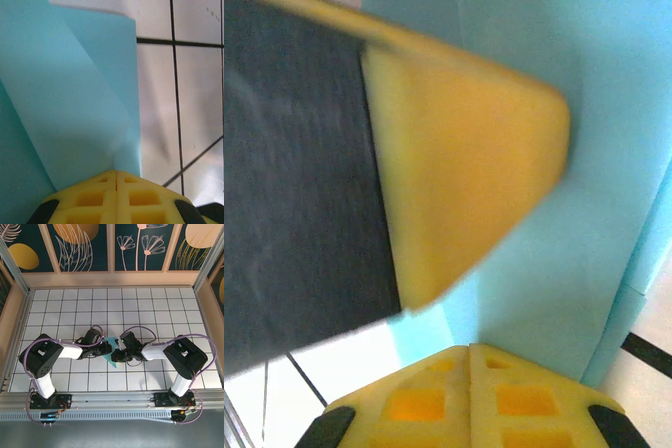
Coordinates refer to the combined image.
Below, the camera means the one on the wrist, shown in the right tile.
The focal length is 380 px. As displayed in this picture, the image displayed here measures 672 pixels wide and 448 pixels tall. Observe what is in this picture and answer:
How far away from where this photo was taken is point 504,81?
0.049 metres

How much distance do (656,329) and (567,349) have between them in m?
0.019

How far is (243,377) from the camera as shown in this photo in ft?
0.757

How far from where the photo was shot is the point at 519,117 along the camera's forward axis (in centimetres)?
5.3

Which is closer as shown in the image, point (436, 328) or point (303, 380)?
point (436, 328)

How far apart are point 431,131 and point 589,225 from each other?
1.63 inches

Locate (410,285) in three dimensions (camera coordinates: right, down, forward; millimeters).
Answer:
(-5, 8, 51)

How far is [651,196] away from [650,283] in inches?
0.59

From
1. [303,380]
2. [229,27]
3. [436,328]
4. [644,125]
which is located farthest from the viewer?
[303,380]

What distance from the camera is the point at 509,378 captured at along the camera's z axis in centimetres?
7.3

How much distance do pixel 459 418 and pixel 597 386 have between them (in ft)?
0.101

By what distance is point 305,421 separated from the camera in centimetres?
17.4

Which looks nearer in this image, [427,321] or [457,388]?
[457,388]

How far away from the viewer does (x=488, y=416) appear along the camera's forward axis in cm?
6.0

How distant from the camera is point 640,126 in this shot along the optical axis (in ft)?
0.201

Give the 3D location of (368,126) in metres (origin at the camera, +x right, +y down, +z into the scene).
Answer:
(-0.008, -0.010, 0.040)

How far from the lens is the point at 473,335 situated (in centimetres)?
9.5
